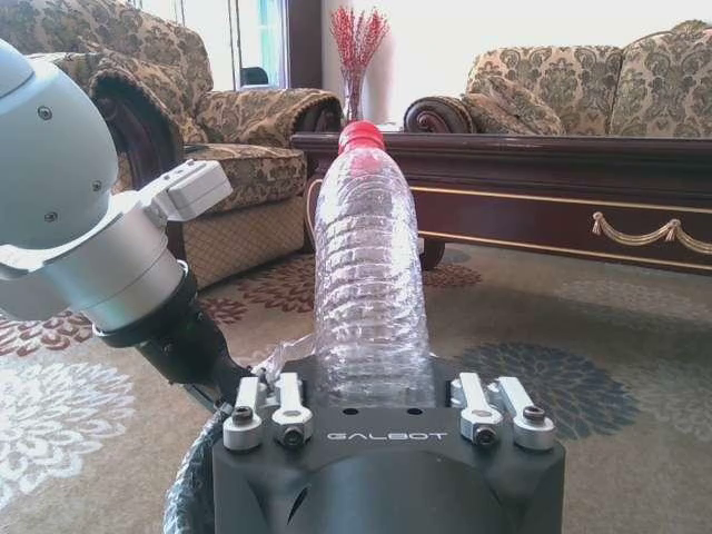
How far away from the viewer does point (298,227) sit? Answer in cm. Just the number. 171.9
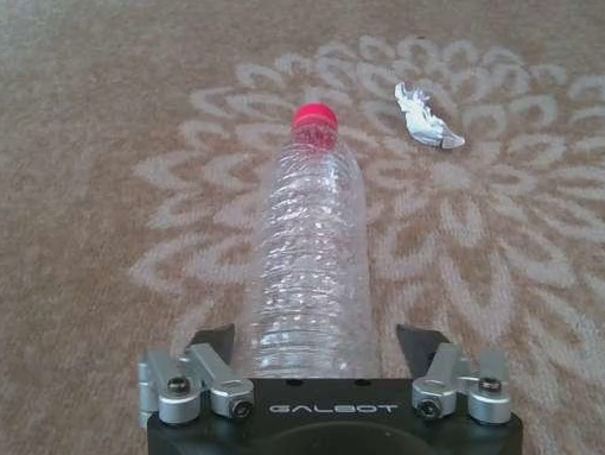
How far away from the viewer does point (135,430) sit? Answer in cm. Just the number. 21.3
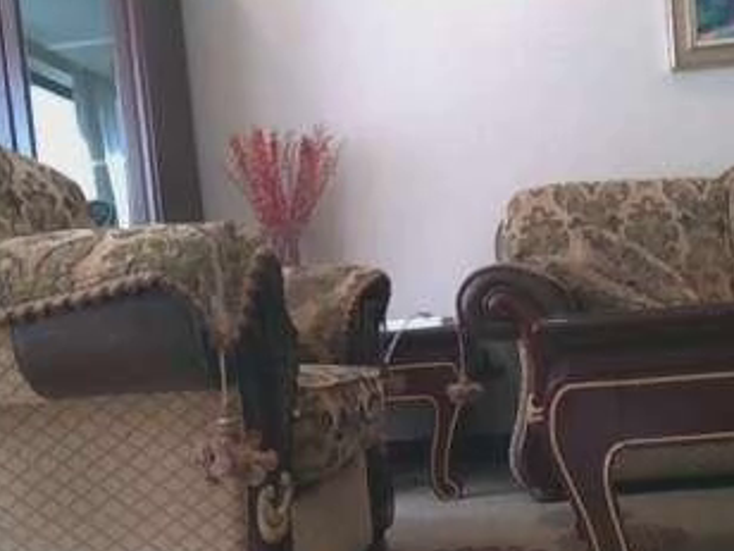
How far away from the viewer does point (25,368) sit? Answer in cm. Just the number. 118.2
